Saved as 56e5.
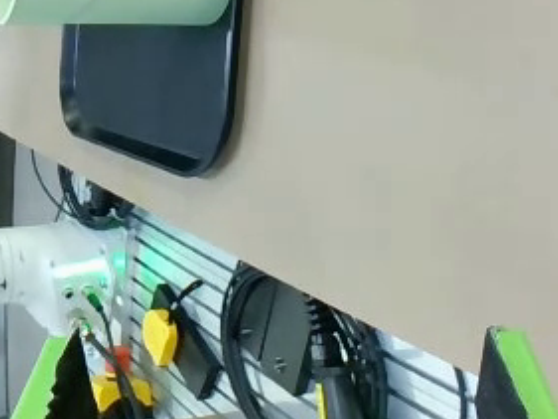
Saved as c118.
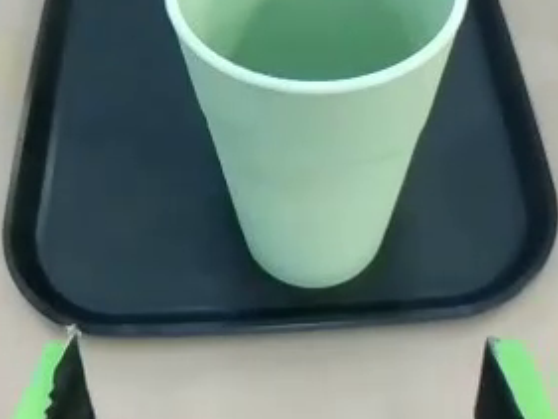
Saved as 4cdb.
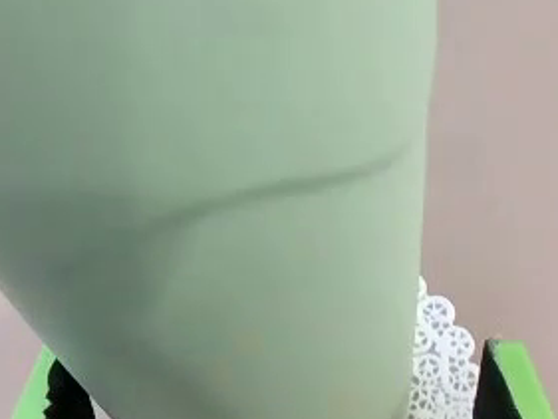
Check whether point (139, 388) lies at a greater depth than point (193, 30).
Yes
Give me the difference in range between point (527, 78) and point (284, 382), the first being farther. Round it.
About 15 centimeters
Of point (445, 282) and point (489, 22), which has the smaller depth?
Point (445, 282)
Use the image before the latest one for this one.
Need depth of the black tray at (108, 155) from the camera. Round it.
About 36 centimeters
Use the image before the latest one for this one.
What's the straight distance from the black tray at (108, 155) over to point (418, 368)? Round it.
About 18 centimeters
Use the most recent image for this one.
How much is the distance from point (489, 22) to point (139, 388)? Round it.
About 23 centimeters
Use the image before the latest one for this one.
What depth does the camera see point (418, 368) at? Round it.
About 30 centimeters
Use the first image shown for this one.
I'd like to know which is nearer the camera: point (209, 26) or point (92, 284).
Point (209, 26)
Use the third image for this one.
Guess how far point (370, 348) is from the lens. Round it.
About 11 centimeters
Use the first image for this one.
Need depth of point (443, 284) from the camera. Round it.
About 36 centimeters
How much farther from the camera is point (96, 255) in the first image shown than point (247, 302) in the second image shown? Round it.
68 centimeters
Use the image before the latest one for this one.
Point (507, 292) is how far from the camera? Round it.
About 30 centimeters
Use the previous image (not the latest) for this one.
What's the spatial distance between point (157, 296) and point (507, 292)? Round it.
About 16 centimeters
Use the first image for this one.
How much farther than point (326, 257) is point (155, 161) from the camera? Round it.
About 14 centimeters
